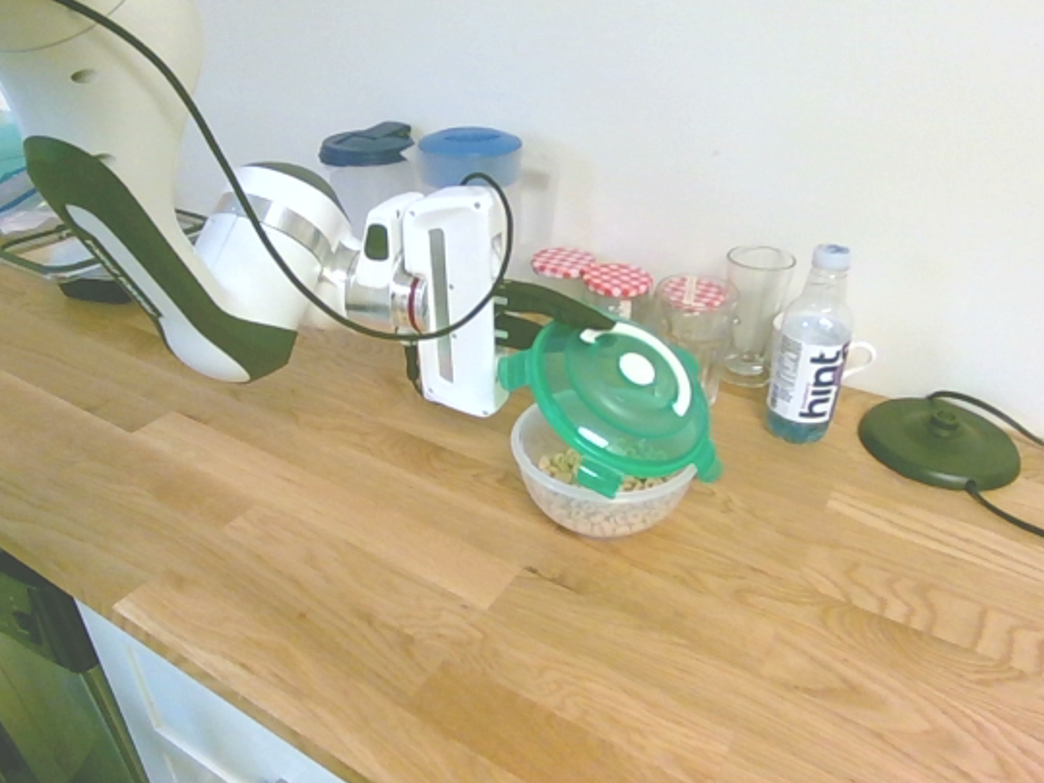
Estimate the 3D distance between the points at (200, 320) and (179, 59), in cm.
17.7
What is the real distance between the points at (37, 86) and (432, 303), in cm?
32.6
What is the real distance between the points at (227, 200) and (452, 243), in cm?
17.4
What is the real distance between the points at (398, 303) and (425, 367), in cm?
7.0
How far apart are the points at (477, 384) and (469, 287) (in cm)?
9.3
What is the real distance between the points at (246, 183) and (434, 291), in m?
0.168
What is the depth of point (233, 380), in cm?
58.6
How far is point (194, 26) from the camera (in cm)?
42.2
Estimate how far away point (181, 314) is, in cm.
51.6
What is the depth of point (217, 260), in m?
0.562
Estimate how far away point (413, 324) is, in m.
0.651
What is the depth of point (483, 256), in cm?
60.8
